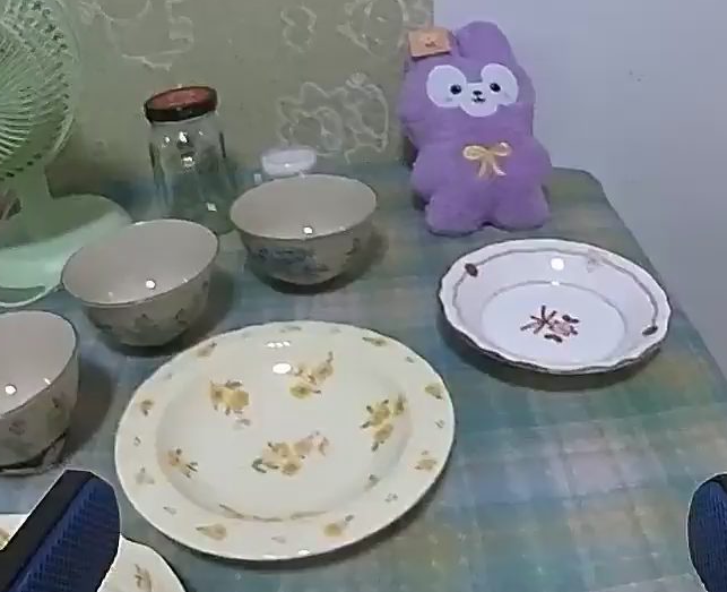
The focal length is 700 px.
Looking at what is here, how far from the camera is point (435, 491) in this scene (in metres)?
0.41

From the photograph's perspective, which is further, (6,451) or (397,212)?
(397,212)

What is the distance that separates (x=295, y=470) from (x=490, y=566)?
0.13 m

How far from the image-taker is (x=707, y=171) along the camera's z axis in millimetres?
802

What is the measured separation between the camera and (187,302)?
0.50 metres

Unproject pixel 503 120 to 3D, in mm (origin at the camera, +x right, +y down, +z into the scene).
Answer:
(134, -169, 648)

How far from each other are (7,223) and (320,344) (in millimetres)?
443

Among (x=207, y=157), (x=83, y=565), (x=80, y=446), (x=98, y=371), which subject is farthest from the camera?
(x=207, y=157)

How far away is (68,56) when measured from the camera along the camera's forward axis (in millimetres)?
521

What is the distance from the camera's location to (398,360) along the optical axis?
1.523ft

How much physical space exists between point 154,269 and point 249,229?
91 mm

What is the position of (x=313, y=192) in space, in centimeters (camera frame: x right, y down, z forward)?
(-4.6, -9.3, 62.9)

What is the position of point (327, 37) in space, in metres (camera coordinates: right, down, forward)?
(-0.041, -0.277, 0.716)

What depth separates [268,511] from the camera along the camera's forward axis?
1.271 ft

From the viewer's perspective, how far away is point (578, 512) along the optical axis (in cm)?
38.2

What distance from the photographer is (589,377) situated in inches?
18.90

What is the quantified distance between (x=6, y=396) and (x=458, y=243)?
0.42 metres

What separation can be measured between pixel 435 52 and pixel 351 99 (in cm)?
12.1

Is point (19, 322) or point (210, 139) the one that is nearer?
point (19, 322)

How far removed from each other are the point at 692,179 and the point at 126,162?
2.301 feet

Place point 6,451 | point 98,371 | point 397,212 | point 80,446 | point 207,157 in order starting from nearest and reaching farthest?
point 6,451, point 80,446, point 98,371, point 207,157, point 397,212

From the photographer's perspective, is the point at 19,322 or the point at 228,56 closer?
the point at 19,322

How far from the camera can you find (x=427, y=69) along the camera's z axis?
0.67 meters
